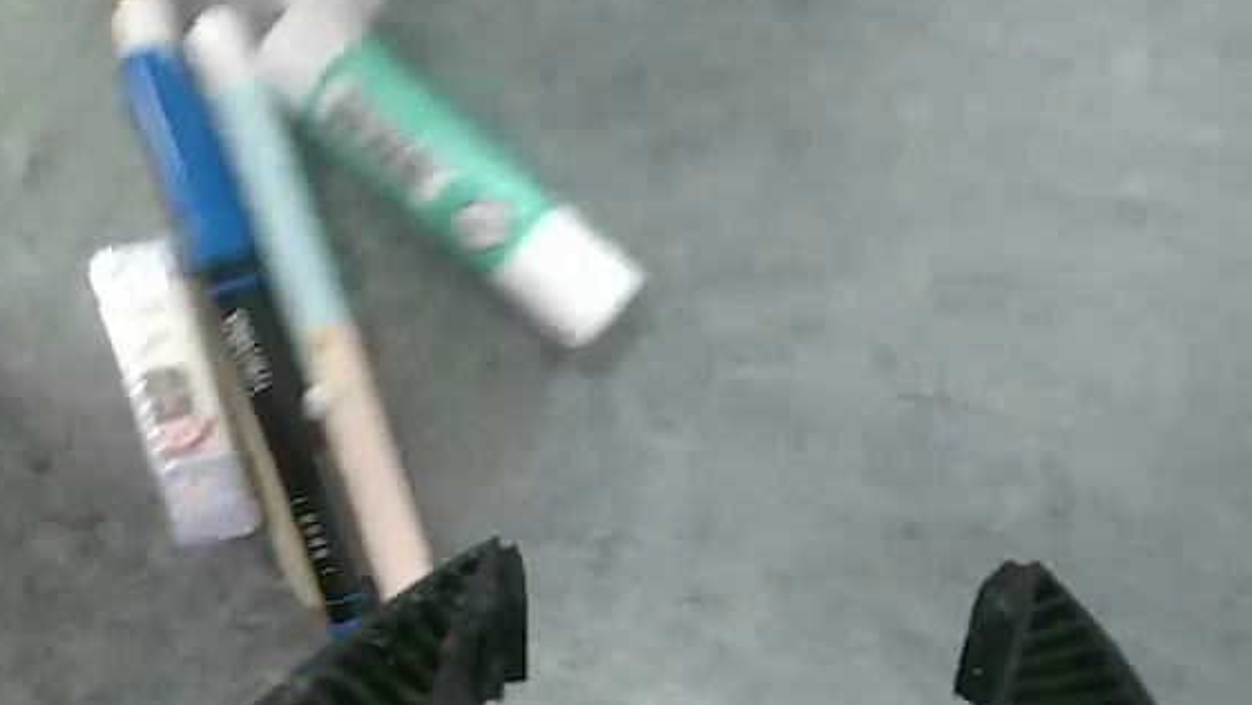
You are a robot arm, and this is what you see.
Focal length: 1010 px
> Can the hand, opened 0.3 in, get around the green-labelled glue stick located at [355, 94]?
A: Yes
B: No
B
> what depth is the blue pen located at [161, 99] at
A: 12 in
B: 21 in
C: 7 in
C
